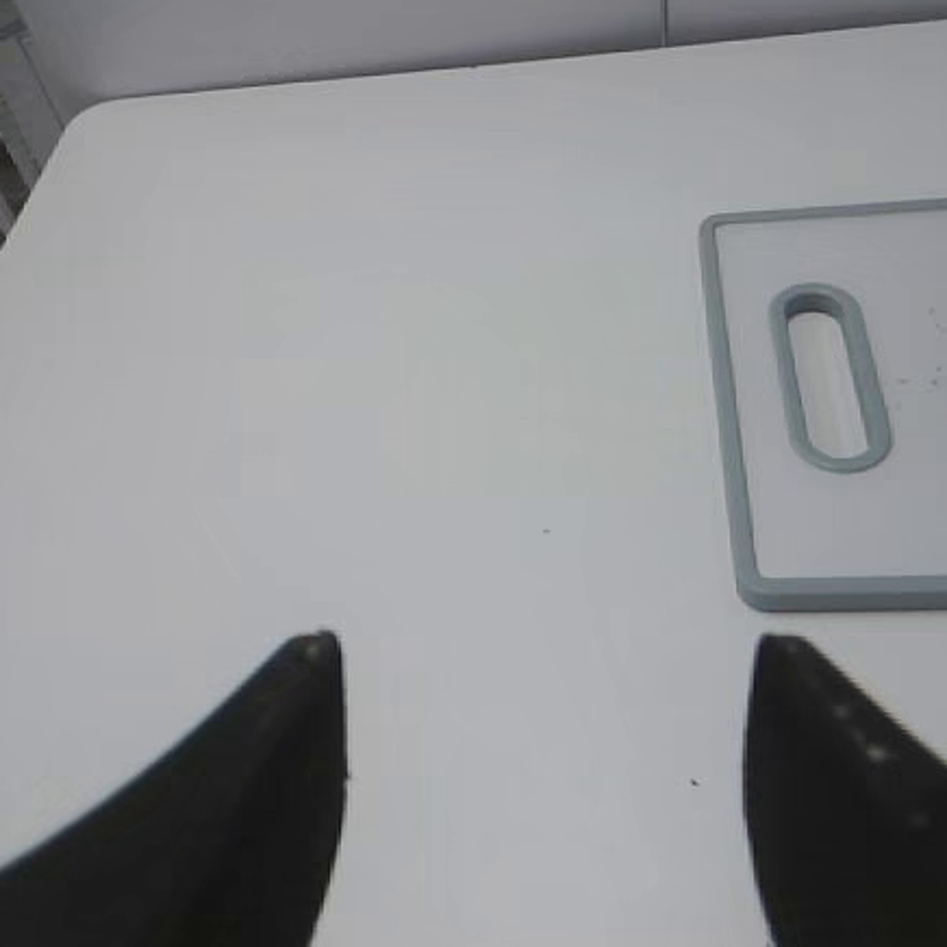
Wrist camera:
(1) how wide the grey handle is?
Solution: 4.0 centimetres.
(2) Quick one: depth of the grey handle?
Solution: 49.4 centimetres.
